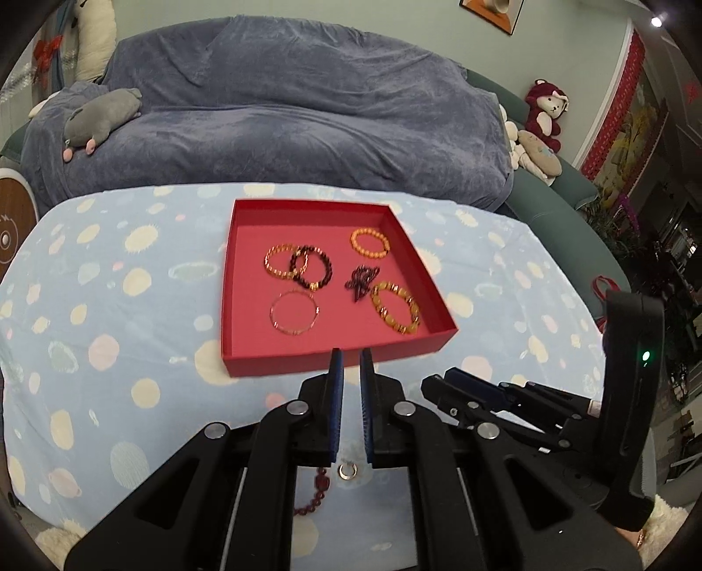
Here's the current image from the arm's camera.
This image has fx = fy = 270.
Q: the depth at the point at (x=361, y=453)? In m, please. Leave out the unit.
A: 0.218
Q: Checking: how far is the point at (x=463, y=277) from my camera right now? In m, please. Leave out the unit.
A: 0.423
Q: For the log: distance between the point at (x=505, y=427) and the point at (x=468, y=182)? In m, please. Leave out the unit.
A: 1.158
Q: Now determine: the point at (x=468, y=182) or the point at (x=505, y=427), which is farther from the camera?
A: point at (x=468, y=182)
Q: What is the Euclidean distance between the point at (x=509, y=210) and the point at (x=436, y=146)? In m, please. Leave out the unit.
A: 0.475
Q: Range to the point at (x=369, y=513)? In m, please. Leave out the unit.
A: 0.179
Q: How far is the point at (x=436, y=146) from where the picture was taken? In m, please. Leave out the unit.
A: 1.038
